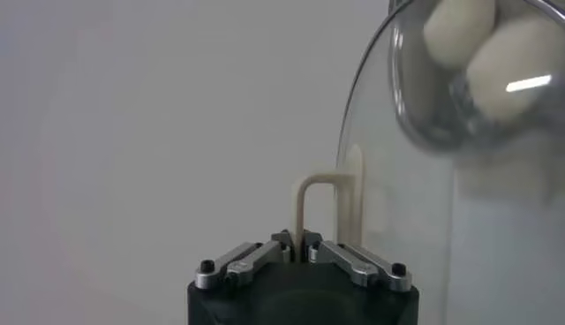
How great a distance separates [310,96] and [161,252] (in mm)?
445

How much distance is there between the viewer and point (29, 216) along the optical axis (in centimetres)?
57.3

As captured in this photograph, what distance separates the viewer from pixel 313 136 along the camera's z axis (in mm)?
589

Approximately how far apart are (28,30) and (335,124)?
0.613 metres

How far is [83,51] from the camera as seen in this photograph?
21.91 inches

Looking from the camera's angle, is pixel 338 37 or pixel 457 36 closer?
pixel 457 36

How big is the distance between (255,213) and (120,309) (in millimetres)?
356

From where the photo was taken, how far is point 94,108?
0.568 meters

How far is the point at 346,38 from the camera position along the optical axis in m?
0.579

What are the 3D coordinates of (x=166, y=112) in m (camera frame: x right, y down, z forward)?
(-0.237, -0.103, 0.583)

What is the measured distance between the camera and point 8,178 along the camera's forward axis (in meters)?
0.564

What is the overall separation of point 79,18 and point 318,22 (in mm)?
463

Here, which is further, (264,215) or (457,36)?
(264,215)

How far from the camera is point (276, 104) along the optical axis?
59.2cm

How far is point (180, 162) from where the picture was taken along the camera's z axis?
0.594 m

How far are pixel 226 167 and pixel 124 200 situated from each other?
220 mm

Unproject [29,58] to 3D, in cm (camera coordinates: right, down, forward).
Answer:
(-48.5, -20.0, 54.9)

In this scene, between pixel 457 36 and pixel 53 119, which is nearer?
pixel 457 36

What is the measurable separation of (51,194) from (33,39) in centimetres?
29.9

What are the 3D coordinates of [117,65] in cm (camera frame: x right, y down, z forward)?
(-32.6, -19.2, 56.6)

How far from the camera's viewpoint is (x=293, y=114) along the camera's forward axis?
59.0 cm
